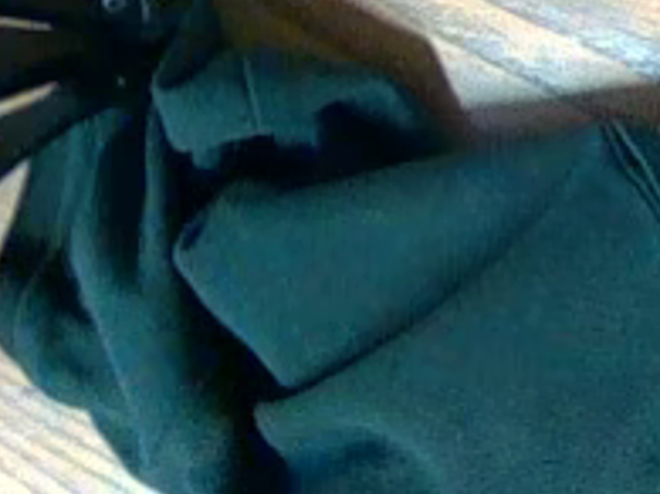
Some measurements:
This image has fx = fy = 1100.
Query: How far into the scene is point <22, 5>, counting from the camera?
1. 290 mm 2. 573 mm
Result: 1
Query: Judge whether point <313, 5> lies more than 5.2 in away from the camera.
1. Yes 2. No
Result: 1
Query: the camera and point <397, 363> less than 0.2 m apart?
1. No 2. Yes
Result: 1
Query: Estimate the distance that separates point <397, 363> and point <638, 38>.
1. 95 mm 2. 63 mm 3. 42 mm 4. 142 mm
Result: 1
